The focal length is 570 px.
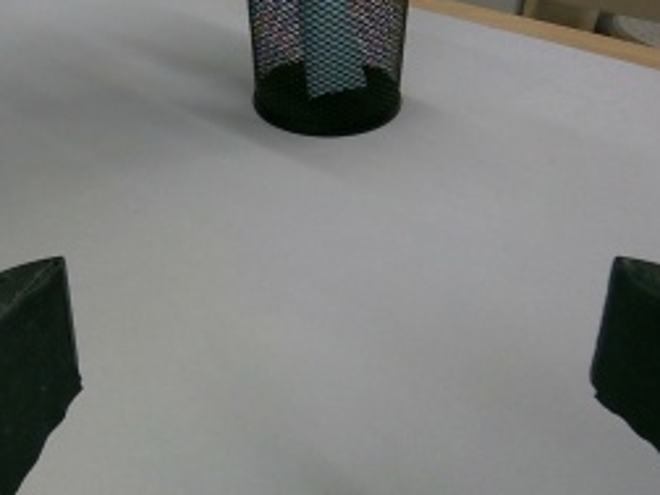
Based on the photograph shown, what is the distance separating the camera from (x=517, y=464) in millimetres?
162

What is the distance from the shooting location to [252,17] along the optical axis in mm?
277

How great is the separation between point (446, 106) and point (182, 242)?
174mm

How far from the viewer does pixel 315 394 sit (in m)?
0.176

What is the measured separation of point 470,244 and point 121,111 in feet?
0.672

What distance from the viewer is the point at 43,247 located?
22.2 centimetres

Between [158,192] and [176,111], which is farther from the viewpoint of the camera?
[176,111]

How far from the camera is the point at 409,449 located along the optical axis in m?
0.164

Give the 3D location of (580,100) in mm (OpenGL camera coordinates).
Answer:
(140, 83, -331)

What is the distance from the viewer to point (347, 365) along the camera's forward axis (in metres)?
0.185

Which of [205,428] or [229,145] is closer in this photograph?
[205,428]

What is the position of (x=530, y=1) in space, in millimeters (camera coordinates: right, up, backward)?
(481, 596, -1410)

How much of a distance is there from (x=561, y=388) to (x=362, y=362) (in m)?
0.061

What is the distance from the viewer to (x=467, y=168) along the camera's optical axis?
275mm

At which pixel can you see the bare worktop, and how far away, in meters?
(121,166), 0.269 meters

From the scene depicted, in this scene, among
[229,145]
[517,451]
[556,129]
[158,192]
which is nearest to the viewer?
[517,451]

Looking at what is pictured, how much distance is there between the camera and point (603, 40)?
0.450 metres

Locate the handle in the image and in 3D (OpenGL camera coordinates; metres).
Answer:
(323, 19), at (-0.003, 0.103, -0.257)
